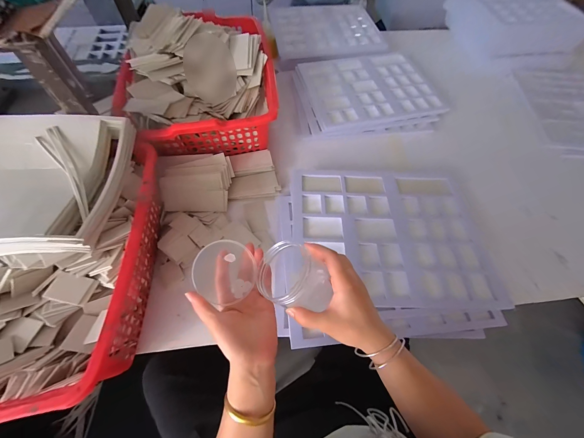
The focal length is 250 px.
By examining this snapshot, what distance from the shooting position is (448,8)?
109.1cm

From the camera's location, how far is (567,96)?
2.676ft

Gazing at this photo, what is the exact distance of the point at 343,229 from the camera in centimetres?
56.8

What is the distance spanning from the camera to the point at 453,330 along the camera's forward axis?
49.2cm

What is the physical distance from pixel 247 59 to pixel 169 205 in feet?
1.450

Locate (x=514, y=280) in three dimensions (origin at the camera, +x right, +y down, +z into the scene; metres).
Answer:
(0.523, 0.144, 0.581)

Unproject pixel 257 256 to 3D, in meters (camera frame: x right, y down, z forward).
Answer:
(-0.050, 0.054, 0.353)

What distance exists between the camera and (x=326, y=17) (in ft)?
3.415

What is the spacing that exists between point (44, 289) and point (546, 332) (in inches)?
70.08

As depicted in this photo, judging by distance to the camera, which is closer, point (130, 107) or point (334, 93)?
point (130, 107)

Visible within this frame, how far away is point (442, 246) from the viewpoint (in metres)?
0.559

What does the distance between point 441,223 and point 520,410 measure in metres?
1.139

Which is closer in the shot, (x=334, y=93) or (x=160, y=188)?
(x=160, y=188)

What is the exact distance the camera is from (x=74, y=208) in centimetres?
41.5

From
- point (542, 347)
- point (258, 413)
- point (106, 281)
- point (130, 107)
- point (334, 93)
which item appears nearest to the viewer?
point (258, 413)

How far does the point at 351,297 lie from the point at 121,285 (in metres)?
0.345

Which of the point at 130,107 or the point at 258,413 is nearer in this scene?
the point at 258,413

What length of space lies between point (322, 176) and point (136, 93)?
0.518 metres

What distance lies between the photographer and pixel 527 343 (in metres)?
1.130

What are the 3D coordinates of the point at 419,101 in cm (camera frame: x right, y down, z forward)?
(42.1, -38.5, 81.2)

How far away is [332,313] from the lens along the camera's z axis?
299 mm

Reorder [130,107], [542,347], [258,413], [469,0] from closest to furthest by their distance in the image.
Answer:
[258,413] < [130,107] < [469,0] < [542,347]

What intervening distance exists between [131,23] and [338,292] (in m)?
0.936
